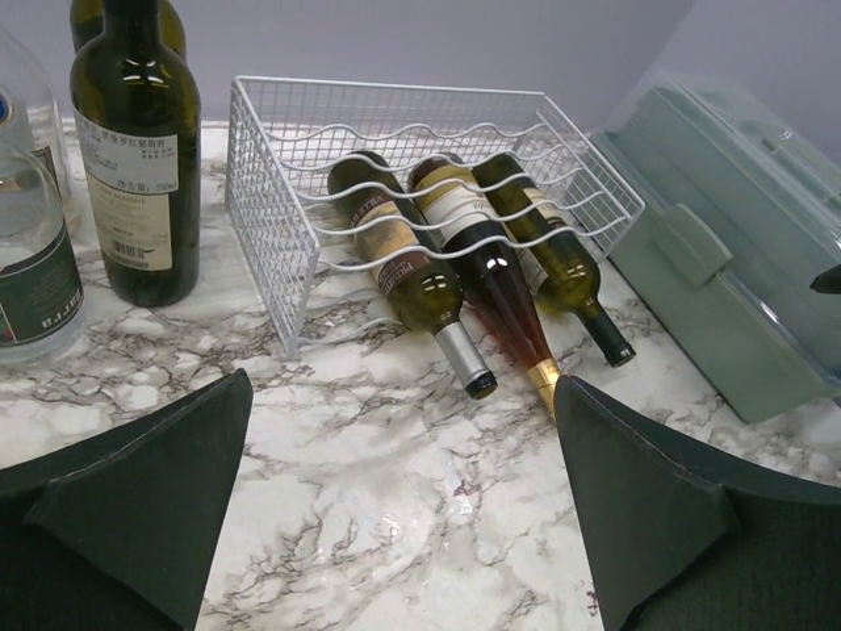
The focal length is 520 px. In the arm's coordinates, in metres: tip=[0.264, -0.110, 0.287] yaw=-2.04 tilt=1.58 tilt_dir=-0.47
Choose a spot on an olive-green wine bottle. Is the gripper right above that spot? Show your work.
Olive-green wine bottle: pixel (83, 25)
Spot straight below the gripper: (285, 599)
Error right in the image ~ -0.209 m
Error up in the image ~ 0.295 m
Image right, in the arm's axes = (cos(yaw), sin(yaw)) = (cos(-2.04), sin(-2.04)) = (-0.452, -0.892)
Image up, in the arm's axes = (-sin(yaw), cos(yaw)) = (0.892, -0.452)
Move = error right * image right + error up * image up = -0.209 * (-0.452, -0.892) + 0.295 * (0.892, -0.452) = (0.358, 0.053) m
New position = tip + move = (0.264, -0.110) + (0.358, 0.053) = (0.622, -0.057) m
Distance to move = sqrt(0.358**2 + 0.053**2) = 0.362 m
Lined up (within 0.02 m)? 0.362 >= 0.02, so no
